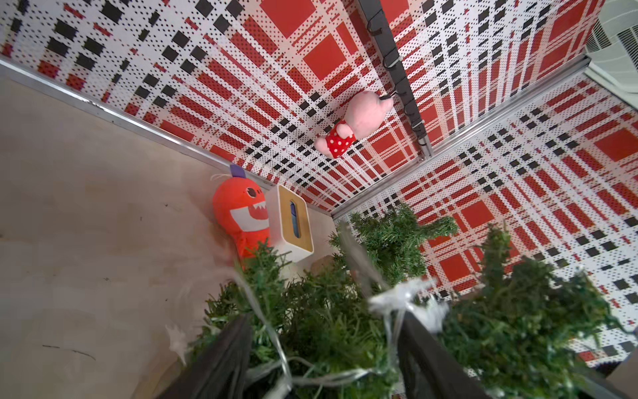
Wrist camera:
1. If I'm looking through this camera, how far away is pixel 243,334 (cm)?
Its depth is about 8.8 cm.
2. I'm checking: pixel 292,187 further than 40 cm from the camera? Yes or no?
Yes.
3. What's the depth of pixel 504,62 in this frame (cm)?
Roughly 60.9 cm.
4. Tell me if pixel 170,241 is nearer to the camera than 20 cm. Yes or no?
No.
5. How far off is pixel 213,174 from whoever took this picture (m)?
0.528 m from the camera.
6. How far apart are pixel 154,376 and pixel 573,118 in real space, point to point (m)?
Just about 1.130 m.
